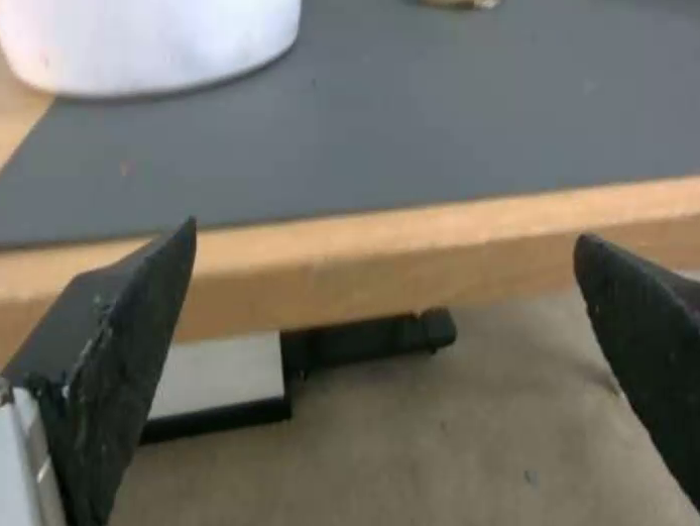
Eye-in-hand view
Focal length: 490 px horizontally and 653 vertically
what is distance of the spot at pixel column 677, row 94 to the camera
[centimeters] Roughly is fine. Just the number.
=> 27
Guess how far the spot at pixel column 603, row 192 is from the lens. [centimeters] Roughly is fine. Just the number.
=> 20
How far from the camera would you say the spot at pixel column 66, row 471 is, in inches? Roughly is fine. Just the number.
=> 3
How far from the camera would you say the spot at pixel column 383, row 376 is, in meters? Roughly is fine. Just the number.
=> 1.25
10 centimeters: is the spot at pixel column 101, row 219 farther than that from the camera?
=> yes
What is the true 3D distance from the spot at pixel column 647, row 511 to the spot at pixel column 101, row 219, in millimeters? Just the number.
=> 1133
